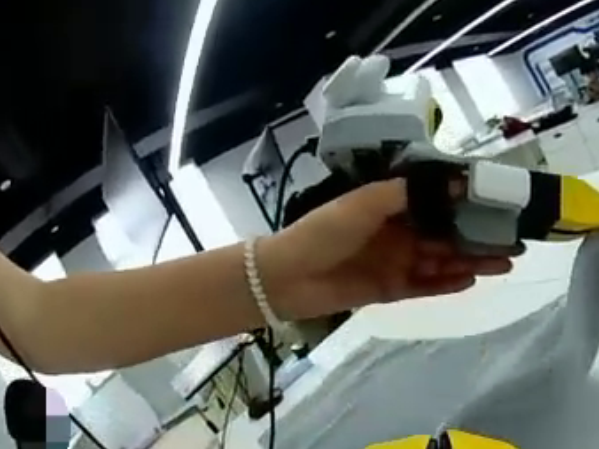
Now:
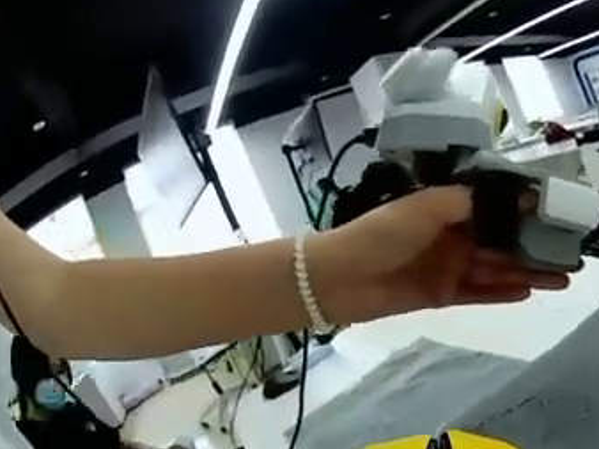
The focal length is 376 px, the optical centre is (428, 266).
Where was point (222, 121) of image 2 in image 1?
[183, 160]
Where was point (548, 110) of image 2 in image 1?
[503, 106]
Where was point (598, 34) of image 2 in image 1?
[544, 24]
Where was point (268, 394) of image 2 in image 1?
[253, 415]
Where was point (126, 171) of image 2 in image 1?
[96, 222]
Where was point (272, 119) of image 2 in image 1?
[231, 152]
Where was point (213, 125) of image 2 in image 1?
[175, 164]
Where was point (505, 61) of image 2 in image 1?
[456, 63]
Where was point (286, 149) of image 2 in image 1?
[247, 178]
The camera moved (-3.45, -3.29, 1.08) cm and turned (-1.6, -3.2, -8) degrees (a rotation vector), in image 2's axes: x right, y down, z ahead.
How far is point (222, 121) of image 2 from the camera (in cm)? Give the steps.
In image 1: (183, 160)
Lens distortion: too large to triangulate
Estimated depth ≈ 432.7 cm
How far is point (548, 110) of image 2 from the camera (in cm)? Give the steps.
In image 1: (503, 106)
Lens distortion: too large to triangulate
Estimated depth ≈ 555.5 cm
